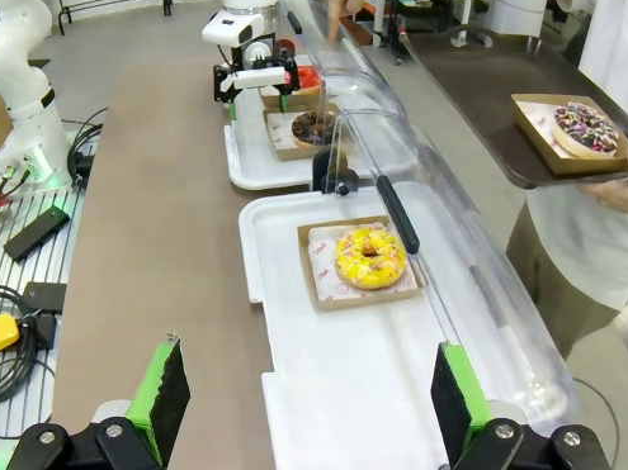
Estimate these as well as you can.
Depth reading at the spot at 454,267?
approx. 39.0 cm
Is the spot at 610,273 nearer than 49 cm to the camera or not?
nope
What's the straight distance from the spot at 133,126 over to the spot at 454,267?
approx. 70.9 cm
